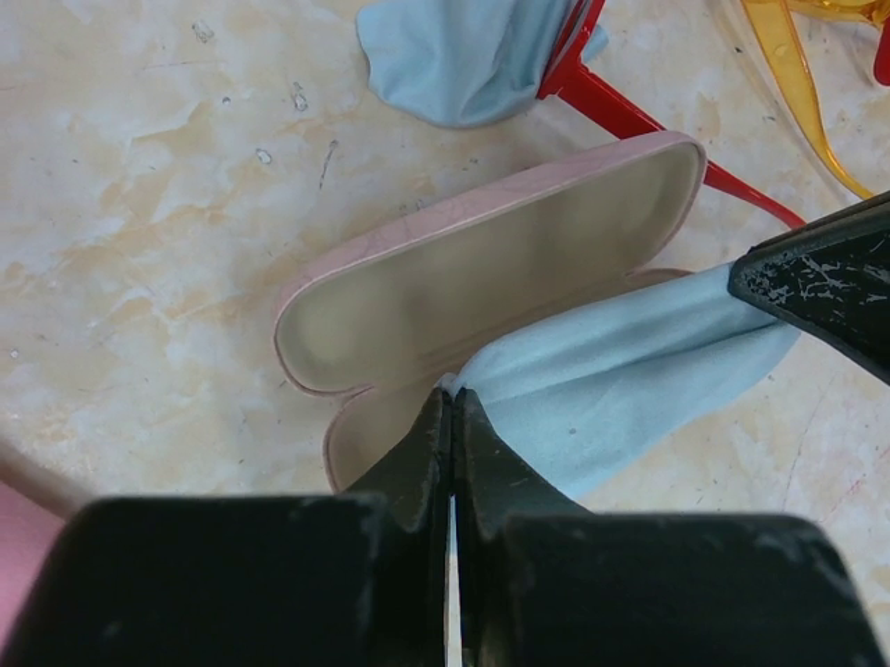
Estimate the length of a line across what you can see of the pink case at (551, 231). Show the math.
Actual span ≈ 15.2 cm
Opposite edges: (304, 389), (693, 141)
Span in the image = √((693 - 304)² + (389 - 141)²) = 461 px
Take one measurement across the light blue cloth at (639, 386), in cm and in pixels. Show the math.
Actual span ≈ 4.6 cm
Opposite edges: (588, 306), (669, 433)
Span in the image = √((669 - 588)² + (433 - 306)²) = 151 px
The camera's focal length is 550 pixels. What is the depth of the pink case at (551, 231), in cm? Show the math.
Depth = focal length · actual span / span in the image = 550 · 15.2 / 461 = 18.1 cm
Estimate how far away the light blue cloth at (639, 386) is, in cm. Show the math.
Depth = focal length · actual span / span in the image = 550 · 4.6 / 151 = 16.8 cm
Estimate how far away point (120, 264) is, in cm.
17.9
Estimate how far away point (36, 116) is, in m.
0.17
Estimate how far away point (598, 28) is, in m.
0.22
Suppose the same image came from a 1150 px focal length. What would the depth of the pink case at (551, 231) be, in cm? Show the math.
Depth = focal length · actual span / span in the image = 1150 · 15.2 / 461 = 37.9 cm
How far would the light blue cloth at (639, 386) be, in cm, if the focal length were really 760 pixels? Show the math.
Depth = focal length · actual span / span in the image = 760 · 4.6 / 151 = 23.2 cm
